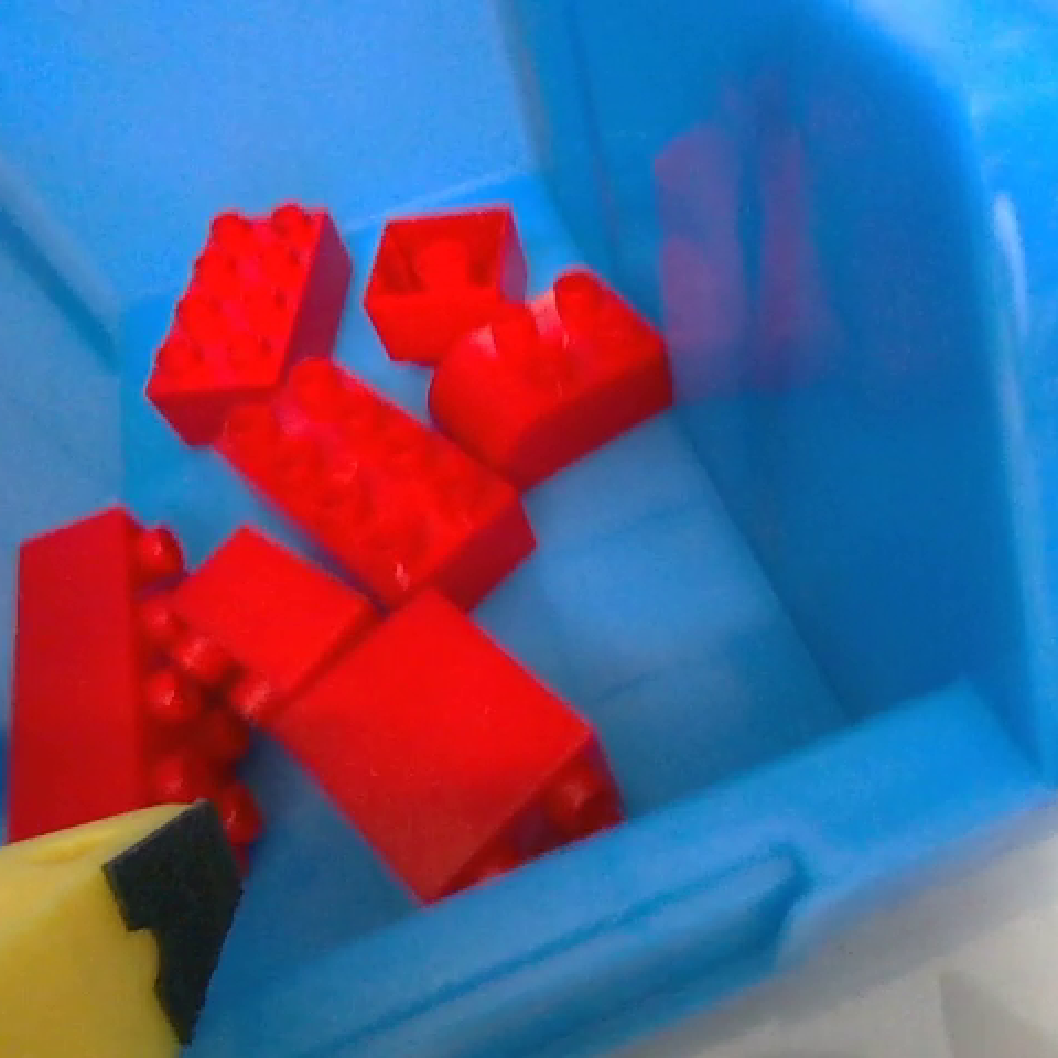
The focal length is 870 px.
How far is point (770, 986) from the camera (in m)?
0.13
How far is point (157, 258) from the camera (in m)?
0.23
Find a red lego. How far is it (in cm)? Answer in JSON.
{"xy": [263, 303], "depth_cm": 20.1}
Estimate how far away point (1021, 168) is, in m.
0.06
